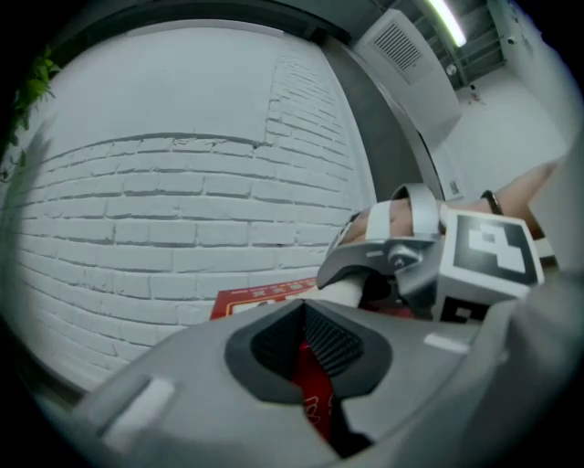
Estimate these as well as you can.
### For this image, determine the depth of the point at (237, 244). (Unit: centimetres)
32

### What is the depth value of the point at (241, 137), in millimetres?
360

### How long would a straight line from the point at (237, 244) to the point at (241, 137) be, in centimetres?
33

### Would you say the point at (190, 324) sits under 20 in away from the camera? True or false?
True.

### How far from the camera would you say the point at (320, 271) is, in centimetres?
15

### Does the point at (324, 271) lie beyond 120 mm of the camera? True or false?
True.

